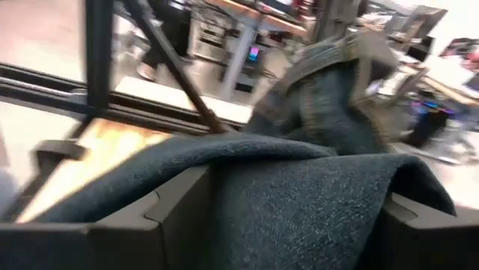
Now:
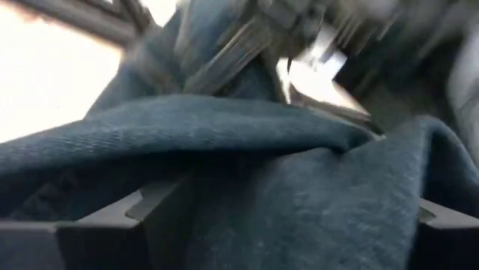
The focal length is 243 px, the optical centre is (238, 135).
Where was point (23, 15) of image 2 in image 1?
[147, 135]
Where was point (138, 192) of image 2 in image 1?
on the gripper
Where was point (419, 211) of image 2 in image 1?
on the gripper
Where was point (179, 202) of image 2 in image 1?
on the gripper
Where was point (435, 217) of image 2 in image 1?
on the gripper
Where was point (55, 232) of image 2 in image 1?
on the gripper
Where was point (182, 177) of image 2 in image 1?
on the gripper
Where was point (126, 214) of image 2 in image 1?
on the gripper
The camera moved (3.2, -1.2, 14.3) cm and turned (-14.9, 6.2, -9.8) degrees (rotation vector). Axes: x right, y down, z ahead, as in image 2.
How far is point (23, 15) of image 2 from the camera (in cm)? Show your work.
Same point in image 1: (147, 135)
Lens distortion: small
Corrected for the turn = (147, 135) rotated by (14.9, -6.2, 9.8) degrees = (118, 49)
Disparity in x = 118 - 23 = 95 px
Pixels from centre = 118 - 238 = -120 px
Depth = (focal length * move right - pixels from centre * move ahead) / disparity = (243 * 3.2 - (-120) * 14.3) / 95 = (777.6 - (-1716)) / 95 = 2493.6 / 95 = 26.2 cm
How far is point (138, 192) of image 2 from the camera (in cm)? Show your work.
Same point in image 1: it moves with the camera, so can't triangulate
Estimated depth ≈ 7.2 cm
